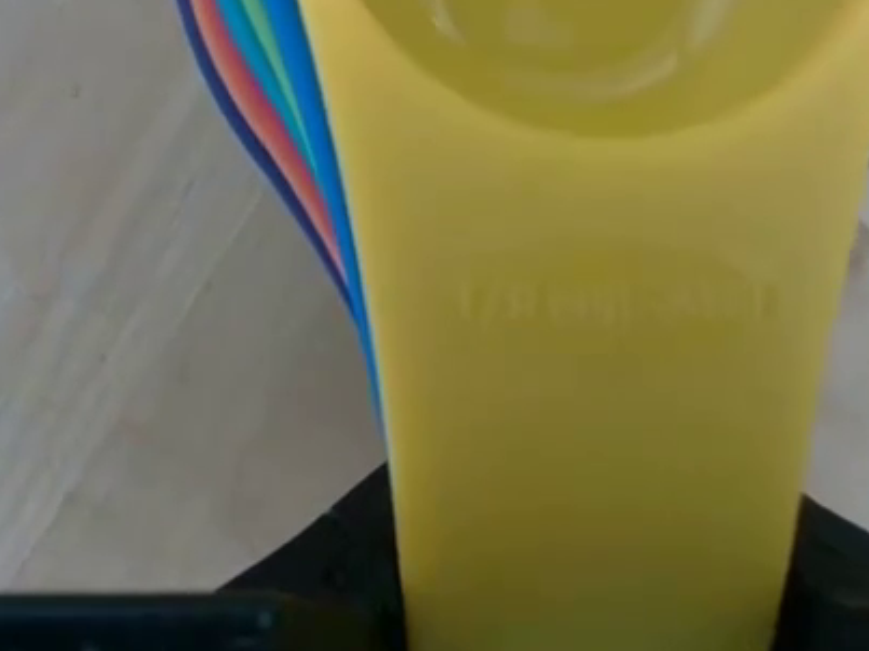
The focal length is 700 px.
What distance is the yellow handle located at (607, 98) from the camera at? I need it in centimeters.
5.4

